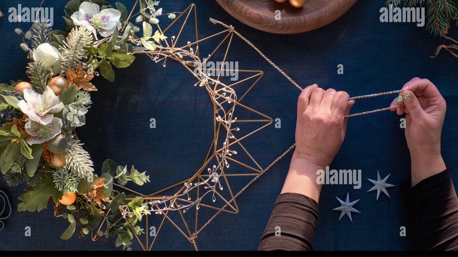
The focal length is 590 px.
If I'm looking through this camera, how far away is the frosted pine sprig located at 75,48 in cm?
85.0cm.
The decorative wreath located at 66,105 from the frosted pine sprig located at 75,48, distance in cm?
8.6cm.
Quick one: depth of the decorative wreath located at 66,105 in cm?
82.4cm.
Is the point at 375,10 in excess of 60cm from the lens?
Yes.
